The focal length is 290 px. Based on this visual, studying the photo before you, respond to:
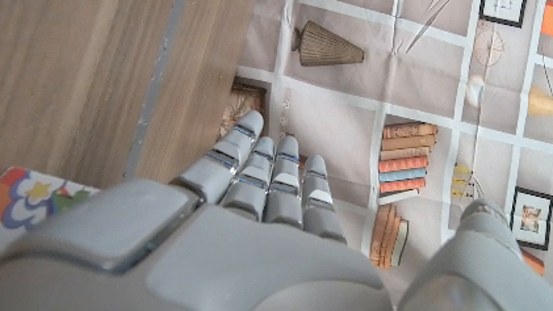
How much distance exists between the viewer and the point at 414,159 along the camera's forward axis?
0.533m

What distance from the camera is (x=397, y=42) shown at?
0.522m

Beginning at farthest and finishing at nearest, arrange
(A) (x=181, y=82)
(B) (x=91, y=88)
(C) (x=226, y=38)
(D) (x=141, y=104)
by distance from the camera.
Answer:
(C) (x=226, y=38) > (A) (x=181, y=82) > (D) (x=141, y=104) > (B) (x=91, y=88)

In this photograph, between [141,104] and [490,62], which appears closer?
[141,104]

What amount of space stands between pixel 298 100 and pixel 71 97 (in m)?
0.385

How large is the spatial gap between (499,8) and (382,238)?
479mm

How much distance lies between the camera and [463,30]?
514 mm

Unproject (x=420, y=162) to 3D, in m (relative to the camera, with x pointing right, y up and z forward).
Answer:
(0.285, -0.012, 0.533)

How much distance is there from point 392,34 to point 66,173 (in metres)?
0.520

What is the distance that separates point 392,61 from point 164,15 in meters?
0.413

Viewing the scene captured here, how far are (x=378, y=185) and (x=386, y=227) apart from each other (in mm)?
75

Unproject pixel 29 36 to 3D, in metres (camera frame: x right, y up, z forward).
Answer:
(-0.110, 0.050, 0.154)

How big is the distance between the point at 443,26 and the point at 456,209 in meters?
0.333

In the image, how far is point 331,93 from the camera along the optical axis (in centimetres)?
53.7

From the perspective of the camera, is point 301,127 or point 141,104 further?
point 301,127

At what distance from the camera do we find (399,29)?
0.520 m

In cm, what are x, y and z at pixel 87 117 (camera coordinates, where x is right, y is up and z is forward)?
(-11.5, 2.2, 20.6)

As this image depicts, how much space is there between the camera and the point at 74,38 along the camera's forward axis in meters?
0.178

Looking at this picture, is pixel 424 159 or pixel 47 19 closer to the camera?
pixel 47 19

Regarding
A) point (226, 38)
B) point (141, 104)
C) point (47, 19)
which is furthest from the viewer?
point (226, 38)

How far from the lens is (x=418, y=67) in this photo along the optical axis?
52.2 cm

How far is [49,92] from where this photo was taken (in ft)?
0.569

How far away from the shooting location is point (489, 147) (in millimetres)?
523
